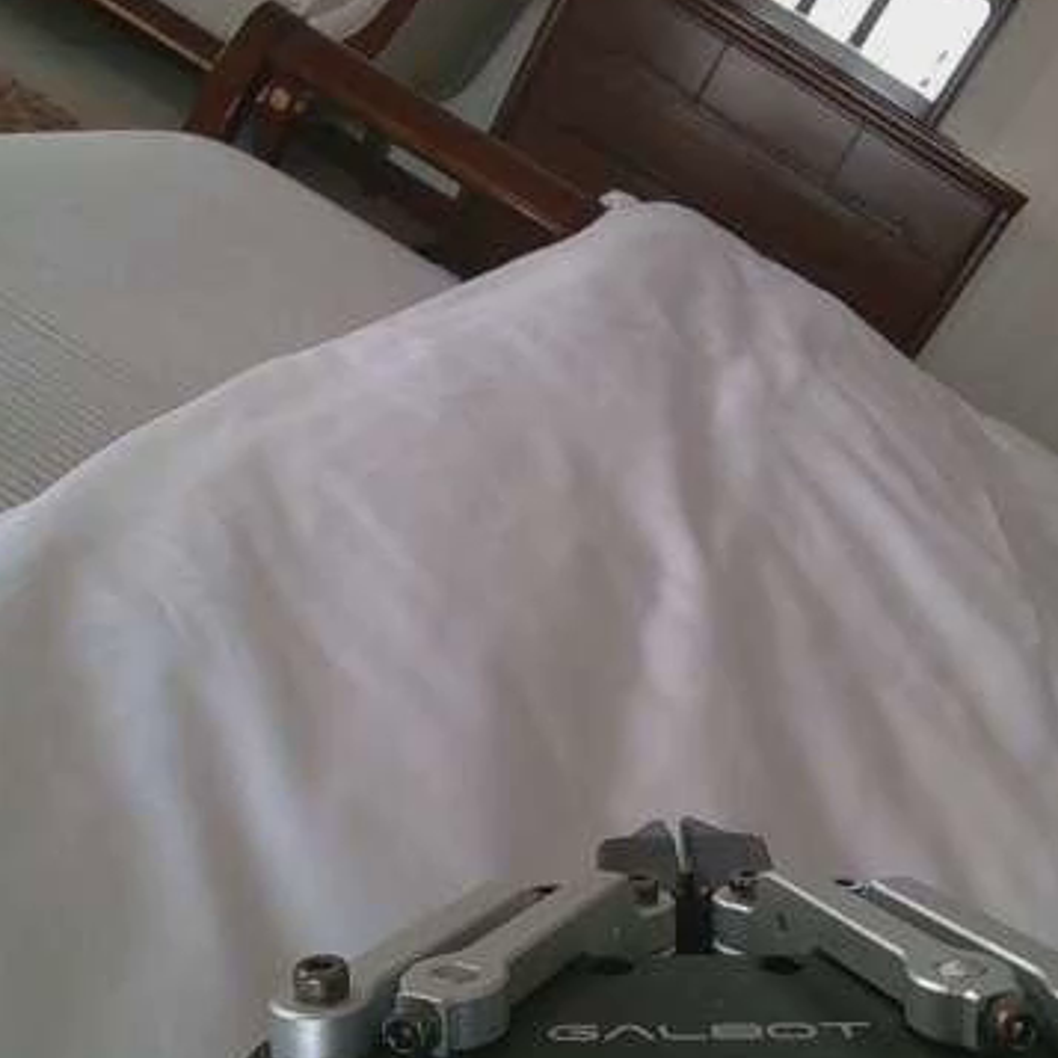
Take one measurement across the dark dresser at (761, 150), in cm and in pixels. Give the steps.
Physical size ≈ 114.1 cm
Edge pixels: (542, 33), (977, 265)
Size in pixels = √((977 − 542)² + (265 − 33)²) = 493 px
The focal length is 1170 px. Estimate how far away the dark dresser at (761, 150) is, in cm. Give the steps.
Distance from the camera = focal length × physical size / size in pixels = 1170 × 114.1 / 493 = 270.8 cm
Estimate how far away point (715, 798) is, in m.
0.354
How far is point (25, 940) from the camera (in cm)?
19.1
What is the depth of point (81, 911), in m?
0.203
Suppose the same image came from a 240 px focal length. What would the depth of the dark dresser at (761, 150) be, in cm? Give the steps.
Distance from the camera = focal length × physical size / size in pixels = 240 × 114.1 / 493 = 55.5 cm
